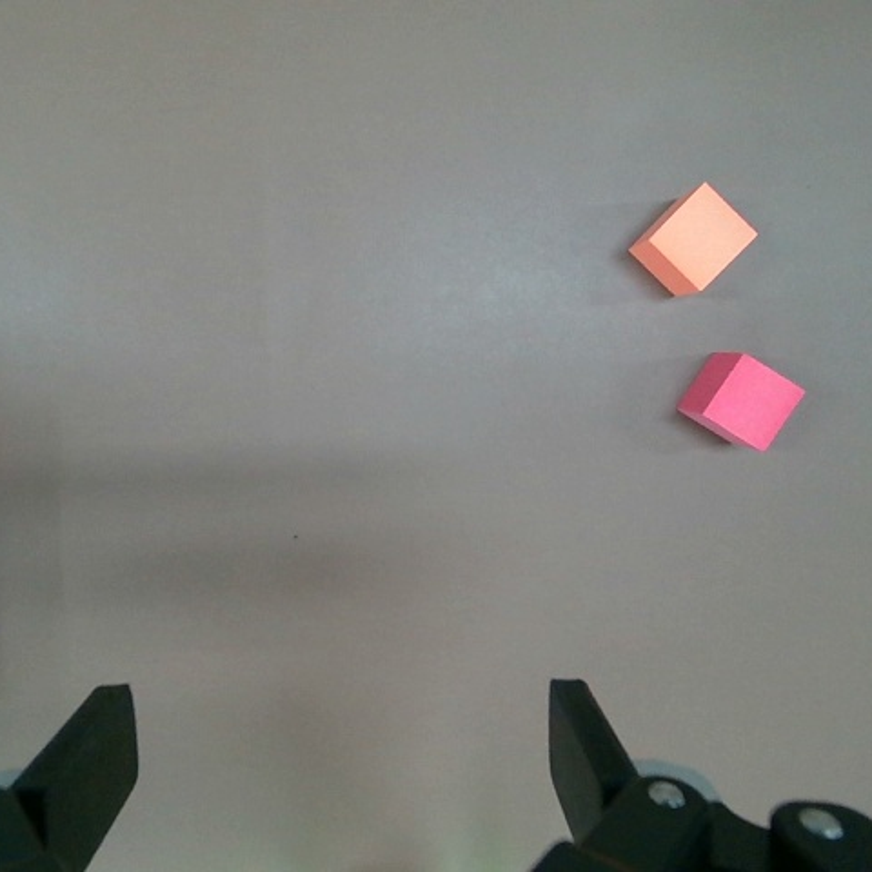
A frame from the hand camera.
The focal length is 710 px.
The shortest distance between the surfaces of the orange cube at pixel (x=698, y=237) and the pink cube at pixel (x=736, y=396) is 2.3 in.
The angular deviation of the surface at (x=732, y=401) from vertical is 88 degrees.
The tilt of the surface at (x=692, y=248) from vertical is 89 degrees.
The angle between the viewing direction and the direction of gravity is 7 degrees.
